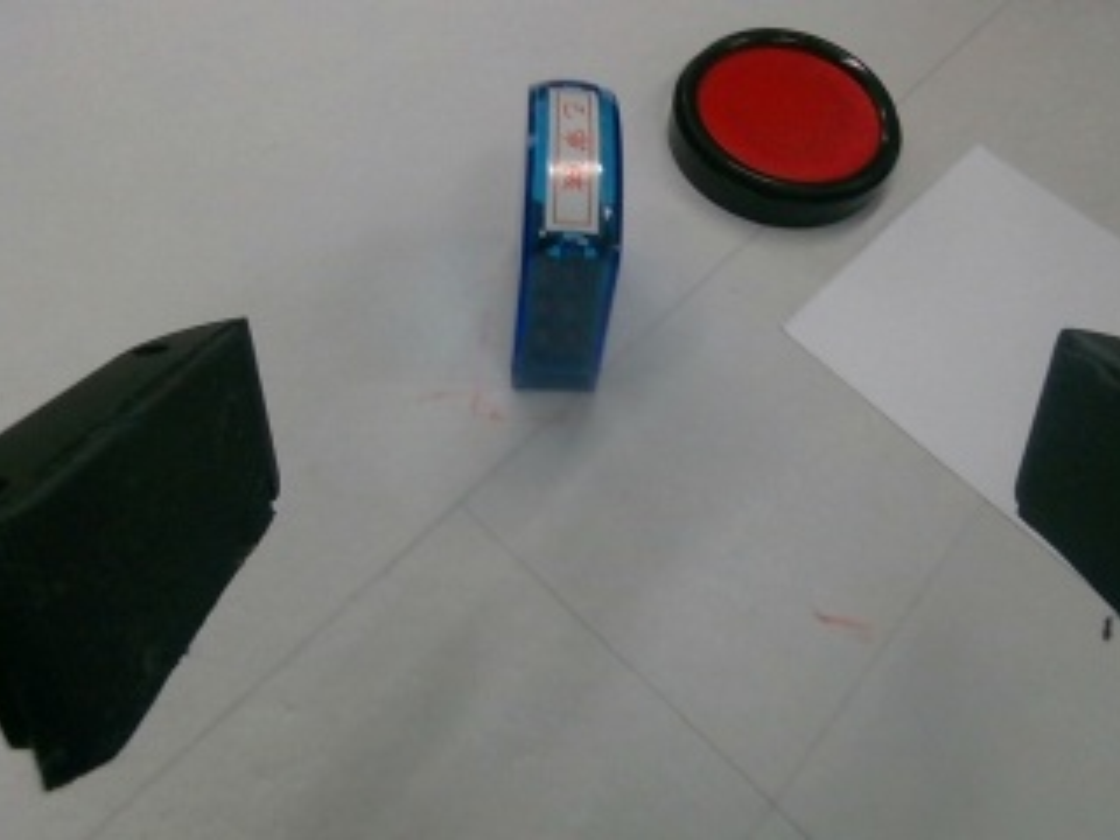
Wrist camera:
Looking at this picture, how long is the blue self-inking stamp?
6.7 centimeters
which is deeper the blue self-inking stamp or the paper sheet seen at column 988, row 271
the paper sheet
